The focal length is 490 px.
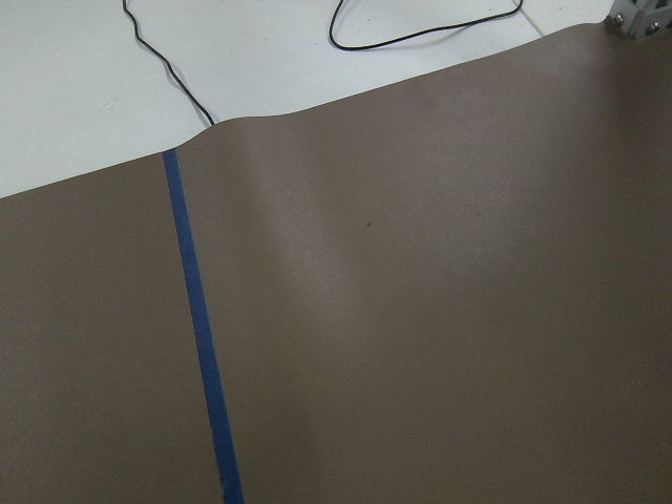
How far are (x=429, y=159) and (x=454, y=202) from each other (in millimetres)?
40

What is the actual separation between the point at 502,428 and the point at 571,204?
15.3 centimetres

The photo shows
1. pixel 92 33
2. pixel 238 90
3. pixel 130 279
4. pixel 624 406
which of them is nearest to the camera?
pixel 624 406

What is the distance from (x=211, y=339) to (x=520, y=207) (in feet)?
0.697

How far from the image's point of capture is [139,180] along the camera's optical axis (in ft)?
1.172

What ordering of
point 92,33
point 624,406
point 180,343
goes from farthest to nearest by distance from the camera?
point 92,33
point 180,343
point 624,406

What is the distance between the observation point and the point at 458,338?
28.0 centimetres

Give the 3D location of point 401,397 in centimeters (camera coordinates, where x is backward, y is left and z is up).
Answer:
(-26.6, -3.5, -7.8)

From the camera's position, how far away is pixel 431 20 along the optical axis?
567 mm

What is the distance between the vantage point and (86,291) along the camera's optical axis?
1.034ft

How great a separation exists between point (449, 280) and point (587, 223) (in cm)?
9.7

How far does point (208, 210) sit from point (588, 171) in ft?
0.851

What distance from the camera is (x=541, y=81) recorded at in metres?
0.371

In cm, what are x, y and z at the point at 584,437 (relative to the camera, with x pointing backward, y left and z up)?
(-24.9, -12.7, -9.3)

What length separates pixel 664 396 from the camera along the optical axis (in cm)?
25.5

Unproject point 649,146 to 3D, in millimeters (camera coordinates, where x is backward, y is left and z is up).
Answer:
(-334, -215, 74)

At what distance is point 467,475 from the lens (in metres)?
0.245

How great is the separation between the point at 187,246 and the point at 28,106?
1.230 ft

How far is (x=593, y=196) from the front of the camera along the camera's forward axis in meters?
0.318

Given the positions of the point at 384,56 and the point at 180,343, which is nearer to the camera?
the point at 180,343

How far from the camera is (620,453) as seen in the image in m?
0.244

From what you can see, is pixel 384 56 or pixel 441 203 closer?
pixel 441 203

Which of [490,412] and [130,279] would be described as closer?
[490,412]
